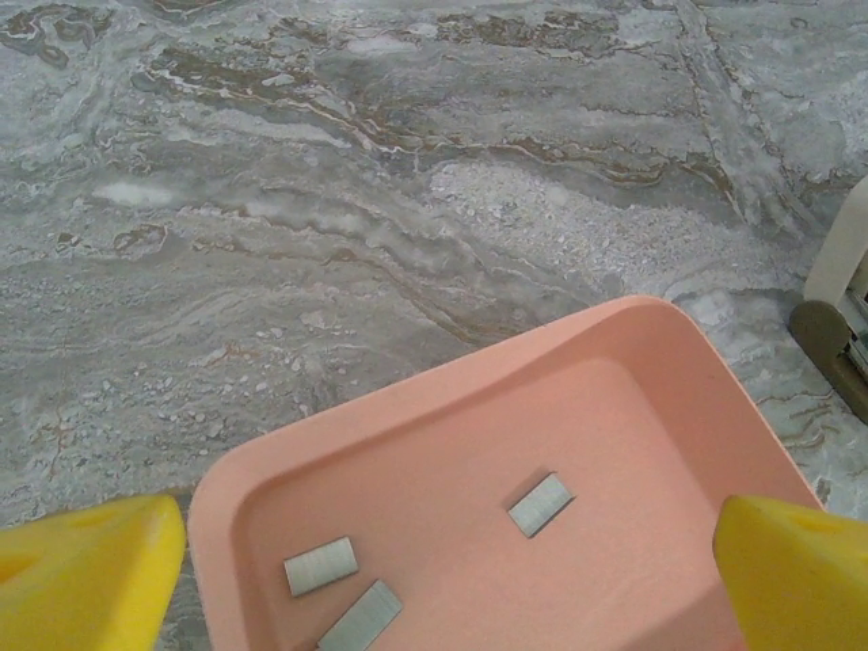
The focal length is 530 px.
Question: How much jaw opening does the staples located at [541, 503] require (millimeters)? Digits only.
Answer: 13

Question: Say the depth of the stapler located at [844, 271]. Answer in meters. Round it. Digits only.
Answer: 0.22

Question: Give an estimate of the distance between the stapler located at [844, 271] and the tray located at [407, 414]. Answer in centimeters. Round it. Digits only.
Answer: 19

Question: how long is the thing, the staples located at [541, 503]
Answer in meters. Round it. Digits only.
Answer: 0.02

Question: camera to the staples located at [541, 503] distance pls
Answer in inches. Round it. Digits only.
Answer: 8

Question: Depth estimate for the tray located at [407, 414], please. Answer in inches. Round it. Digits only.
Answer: 8

